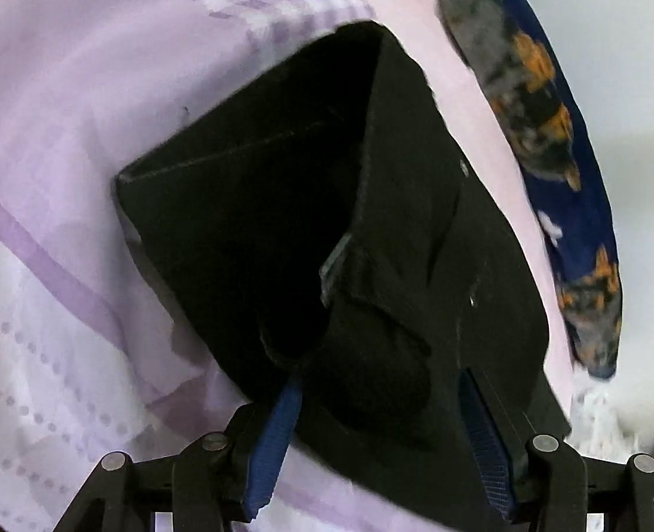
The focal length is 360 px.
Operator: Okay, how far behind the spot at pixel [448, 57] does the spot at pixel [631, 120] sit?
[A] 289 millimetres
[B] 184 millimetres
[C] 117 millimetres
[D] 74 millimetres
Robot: [D] 74 millimetres
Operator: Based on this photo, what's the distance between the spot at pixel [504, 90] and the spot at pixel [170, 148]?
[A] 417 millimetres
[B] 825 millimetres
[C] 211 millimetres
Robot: [A] 417 millimetres
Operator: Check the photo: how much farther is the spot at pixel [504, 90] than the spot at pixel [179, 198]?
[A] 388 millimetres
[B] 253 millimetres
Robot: [B] 253 millimetres
